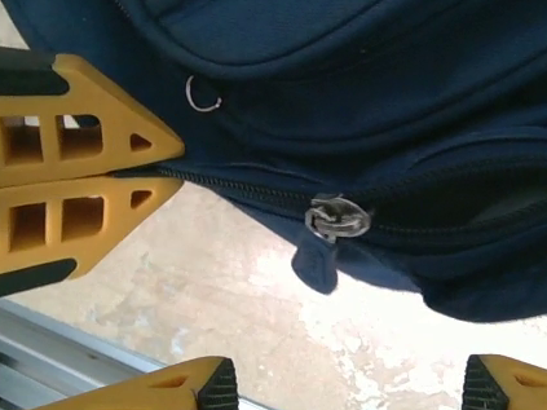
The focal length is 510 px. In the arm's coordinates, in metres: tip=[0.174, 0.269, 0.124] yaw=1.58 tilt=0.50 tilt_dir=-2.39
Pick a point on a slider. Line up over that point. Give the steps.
Slider: at (335, 219)
Where the gripper would land: (453, 255)
Offset right in the picture ≈ -0.013 m
Offset up in the picture ≈ 0.026 m
Picture right, in the arm's axes = (cos(yaw), sin(yaw)) = (cos(1.58), sin(1.58)) = (-0.009, 1.000)
Picture up, in the arm's axes = (-sin(yaw), cos(yaw)) = (-1.000, -0.009)
Move = offset right * picture right + offset up * picture up = -0.013 * (-0.009, 1.000) + 0.026 * (-1.000, -0.009) = (-0.026, -0.013) m
Goal = tip + move = (0.174, 0.269) + (-0.026, -0.013) = (0.148, 0.256) m
Distance to move = sqrt((-0.026)^2 + (-0.013)^2) = 0.029 m
Lined up to begin with (within 0.02 m)? 0.029 >= 0.02, so no
